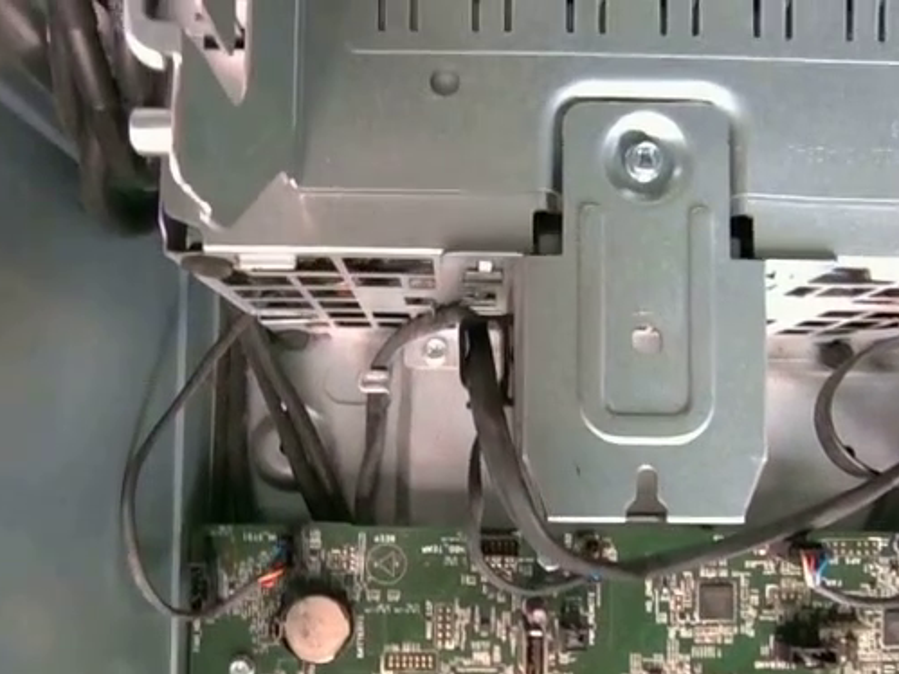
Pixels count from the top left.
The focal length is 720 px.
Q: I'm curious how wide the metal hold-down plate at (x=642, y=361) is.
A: 4.8cm
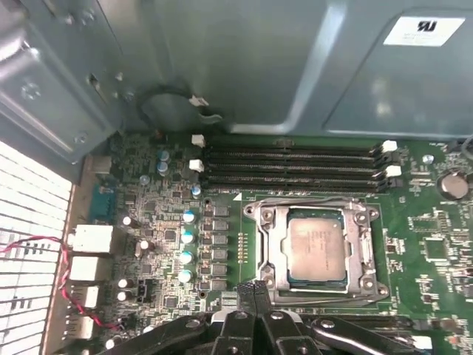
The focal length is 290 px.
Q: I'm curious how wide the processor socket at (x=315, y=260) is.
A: 8.3cm
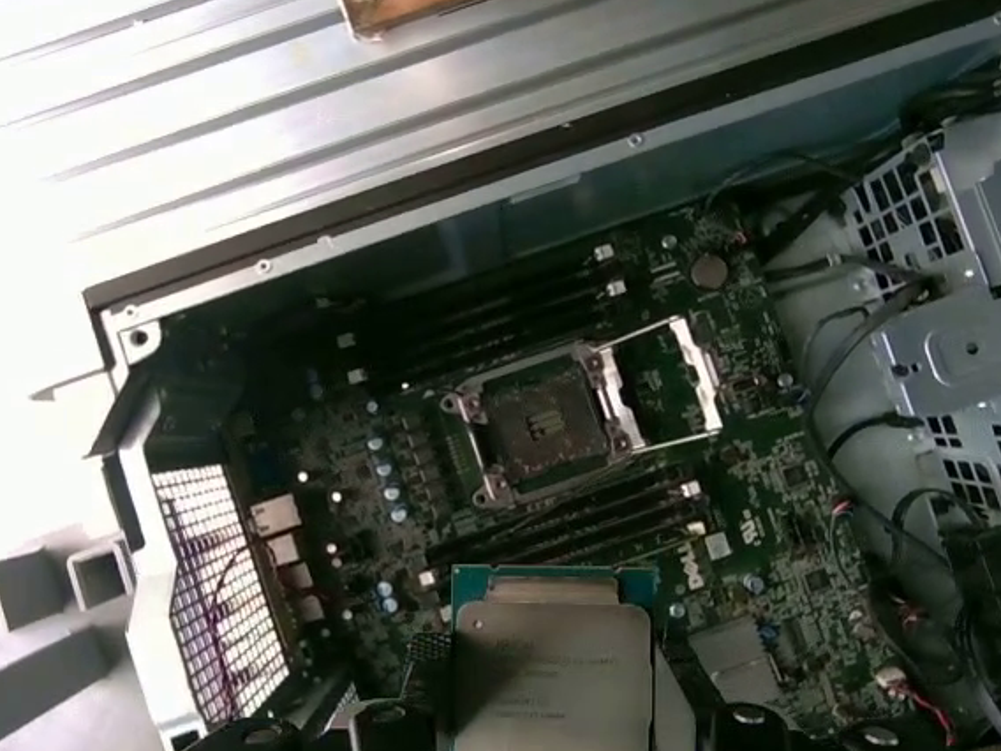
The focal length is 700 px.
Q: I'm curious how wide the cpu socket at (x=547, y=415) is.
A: 7.0cm
